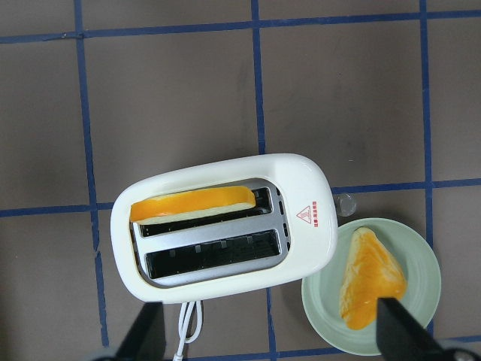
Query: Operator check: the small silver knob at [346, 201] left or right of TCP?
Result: right
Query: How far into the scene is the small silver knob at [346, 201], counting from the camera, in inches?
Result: 14.2 inches
